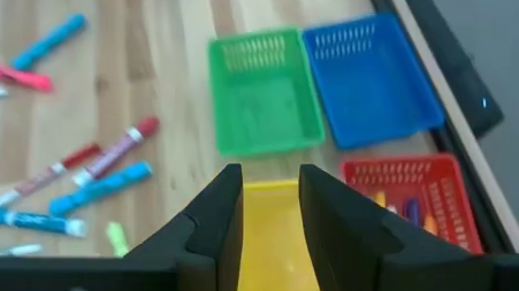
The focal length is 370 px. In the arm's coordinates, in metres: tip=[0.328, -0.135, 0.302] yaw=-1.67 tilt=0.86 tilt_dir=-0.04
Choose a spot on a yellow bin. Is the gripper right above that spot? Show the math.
Yellow bin: pixel (277, 286)
Going straight down, the gripper lands at: (264, 273)
Gap right in the image ≈ 0.013 m
Gap up in the image ≈ -0.013 m
Image right, in the arm's axes = (cos(yaw), sin(yaw)) = (cos(-1.67), sin(-1.67)) = (-0.099, -0.995)
Image up, in the arm's axes = (-sin(yaw), cos(yaw)) = (0.995, -0.099)
Move = gap right × image right + gap up × image up = 0.013 × (-0.099, -0.995) + (-0.013) × (0.995, -0.099) = (-0.014, -0.012) m
Goal = tip + move = (0.328, -0.135) + (-0.014, -0.012) = (0.314, -0.147) m
Distance to move = √((-0.014)² + (-0.012)²) = 0.018 m
Lined up (within 0.02 m)? 0.018 < 0.02, so yes
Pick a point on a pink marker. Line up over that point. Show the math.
Pink marker: pixel (91, 173)
Going straight down, the gripper lands at: (264, 273)
Gap right in the image ≈ -0.199 m
Gap up in the image ≈ 0.107 m
Image right, in the arm's axes = (cos(yaw), sin(yaw)) = (cos(-1.67), sin(-1.67)) = (-0.099, -0.995)
Image up, in the arm's axes = (-sin(yaw), cos(yaw)) = (0.995, -0.099)
Move = gap right × image right + gap up × image up = -0.199 × (-0.099, -0.995) + 0.107 × (0.995, -0.099) = (0.126, 0.187) m
Goal = tip + move = (0.328, -0.135) + (0.126, 0.187) = (0.454, 0.052) m
Distance to move = √(0.126² + 0.187²) = 0.225 m
Lined up before moving (within 0.02 m)? 0.225 ≥ 0.02, so no
